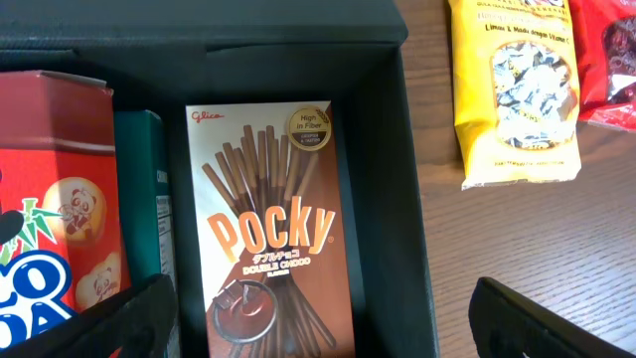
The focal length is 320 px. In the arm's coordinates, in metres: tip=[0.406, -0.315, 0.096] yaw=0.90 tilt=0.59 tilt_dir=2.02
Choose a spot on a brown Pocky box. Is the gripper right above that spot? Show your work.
Brown Pocky box: at (268, 235)
Going straight down, the gripper lands at: (277, 253)
Gap right in the image ≈ -0.005 m
Gap up in the image ≈ 0.009 m
Image right, in the arm's axes = (cos(yaw), sin(yaw)) = (cos(0.90), sin(0.90)) = (0.622, 0.783)
Image up, in the arm's axes = (-sin(yaw), cos(yaw)) = (-0.783, 0.622)
Move = gap right × image right + gap up × image up = -0.005 × (0.622, 0.783) + 0.009 × (-0.783, 0.622) = (-0.010, 0.002) m
Target = tip + move = (0.406, -0.315) + (-0.010, 0.002) = (0.396, -0.313) m
Length of the move = √((-0.010)² + 0.002²) = 0.010 m
Lined up (within 0.02 m)? 0.010 < 0.02, so yes
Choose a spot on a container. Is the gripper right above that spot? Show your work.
Container: at (383, 149)
Going straight down, the gripper lands at: (277, 253)
Gap right in the image ≈ 0.044 m
Gap up in the image ≈ 0.052 m
Image right, in the arm's axes = (cos(yaw), sin(yaw)) = (cos(0.90), sin(0.90)) = (0.622, 0.783)
Image up, in the arm's axes = (-sin(yaw), cos(yaw)) = (-0.783, 0.622)
Move = gap right × image right + gap up × image up = 0.044 × (0.622, 0.783) + 0.052 × (-0.783, 0.622) = (-0.013, 0.067) m
Target = tip + move = (0.406, -0.315) + (-0.013, 0.067) = (0.393, -0.248) m
Length of the move = √((-0.013)² + 0.067²) = 0.068 m
Lined up (within 0.02 m)? 0.068 ≥ 0.02, so no
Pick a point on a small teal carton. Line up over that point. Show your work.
Small teal carton: at (139, 199)
Going straight down, the gripper lands at: (277, 253)
Gap right in the image ≈ -0.062 m
Gap up in the image ≈ 0.027 m
Image right, in the arm's axes = (cos(yaw), sin(yaw)) = (cos(0.90), sin(0.90)) = (0.622, 0.783)
Image up, in the arm's axes = (-sin(yaw), cos(yaw)) = (-0.783, 0.622)
Move = gap right × image right + gap up × image up = -0.062 × (0.622, 0.783) + 0.027 × (-0.783, 0.622) = (-0.060, -0.032) m
Target = tip + move = (0.406, -0.315) + (-0.060, -0.032) = (0.346, -0.347) m
Length of the move = √((-0.060)² + (-0.032)²) = 0.068 m
Lined up before moving (within 0.02 m)? 0.068 ≥ 0.02, so no
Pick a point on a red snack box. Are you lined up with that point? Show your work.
Red snack box: at (56, 199)
Going straight down, the gripper lands at: (277, 253)
Gap right in the image ≈ -0.073 m
Gap up in the image ≈ 0.026 m
Image right, in the arm's axes = (cos(yaw), sin(yaw)) = (cos(0.90), sin(0.90)) = (0.622, 0.783)
Image up, in the arm's axes = (-sin(yaw), cos(yaw)) = (-0.783, 0.622)
Move = gap right × image right + gap up × image up = -0.073 × (0.622, 0.783) + 0.026 × (-0.783, 0.622) = (-0.066, -0.041) m
Target = tip + move = (0.406, -0.315) + (-0.066, -0.041) = (0.340, -0.356) m
Length of the move = √((-0.066)² + (-0.041)²) = 0.078 m
Lined up (within 0.02 m)? 0.078 ≥ 0.02, so no
